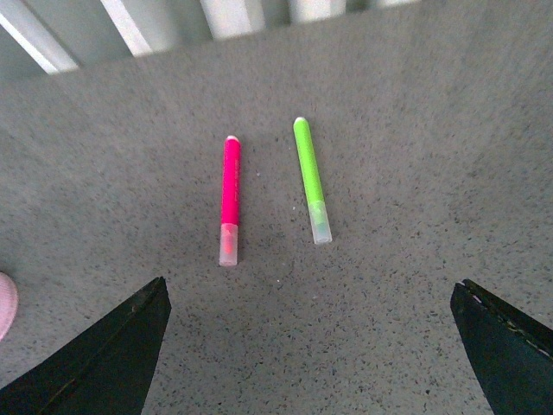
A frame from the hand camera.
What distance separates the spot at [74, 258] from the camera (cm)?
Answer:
It's about 32.8 centimetres away.
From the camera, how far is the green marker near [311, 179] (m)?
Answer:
The camera is 0.313 metres from the green marker near [311, 179].
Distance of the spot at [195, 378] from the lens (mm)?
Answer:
Close to 266 millimetres.
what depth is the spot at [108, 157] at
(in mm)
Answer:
It's about 379 millimetres away.
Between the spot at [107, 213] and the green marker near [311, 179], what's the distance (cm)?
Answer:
About 20.7 centimetres apart.
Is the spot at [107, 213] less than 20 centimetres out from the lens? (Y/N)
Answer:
N
